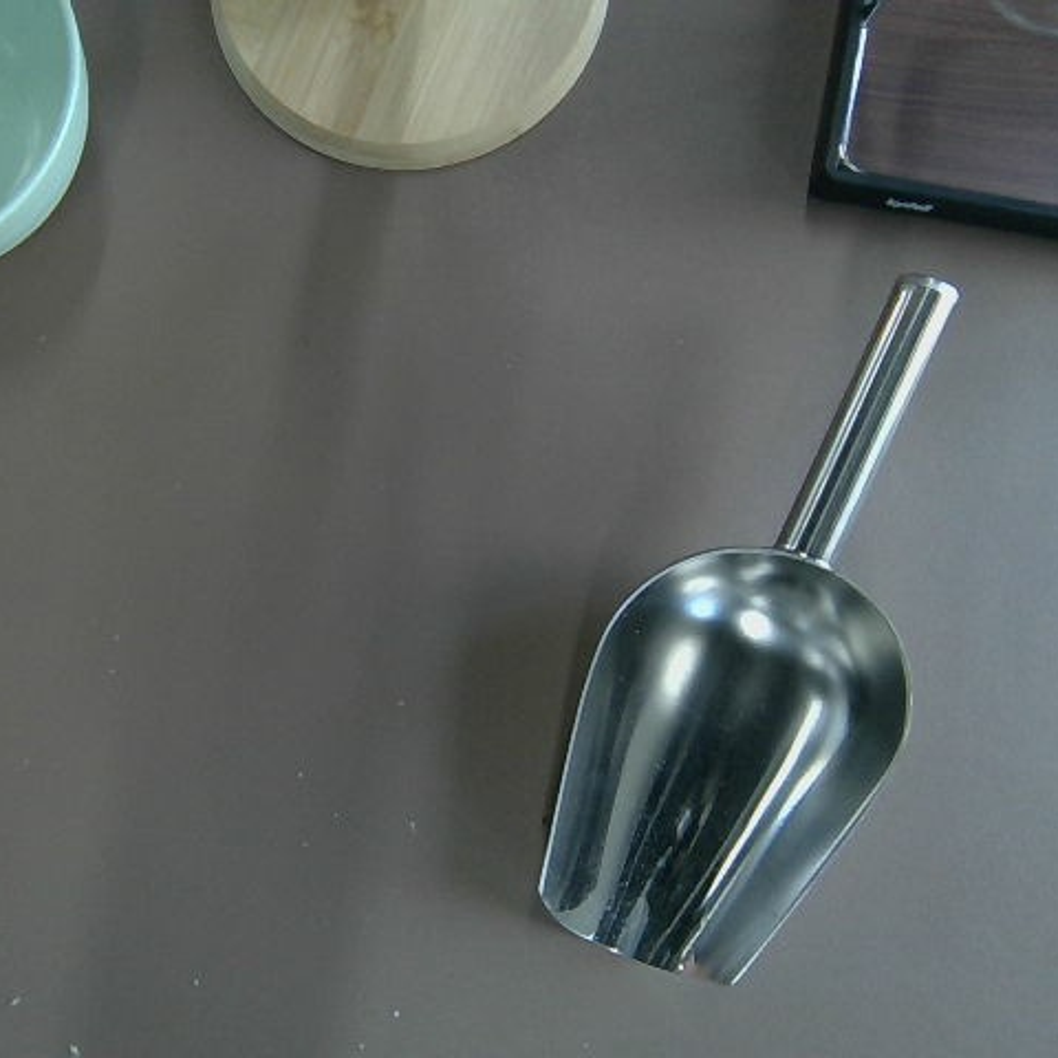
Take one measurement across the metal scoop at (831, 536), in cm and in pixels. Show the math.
Physical size ≈ 25.7 cm
Edge pixels: (615, 951), (957, 297)
Apparent size = √((957 - 615)² + (951 - 297)²) = 738 px
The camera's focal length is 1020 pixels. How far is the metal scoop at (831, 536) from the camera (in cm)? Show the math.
Depth = focal length · physical size / apparent size = 1020 · 25.7 / 738 = 35.5 cm
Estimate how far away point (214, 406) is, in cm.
37.3
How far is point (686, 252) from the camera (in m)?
0.37
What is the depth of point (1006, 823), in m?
0.34
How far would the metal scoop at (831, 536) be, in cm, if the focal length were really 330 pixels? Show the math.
Depth = focal length · physical size / apparent size = 330 · 25.7 / 738 = 11.5 cm
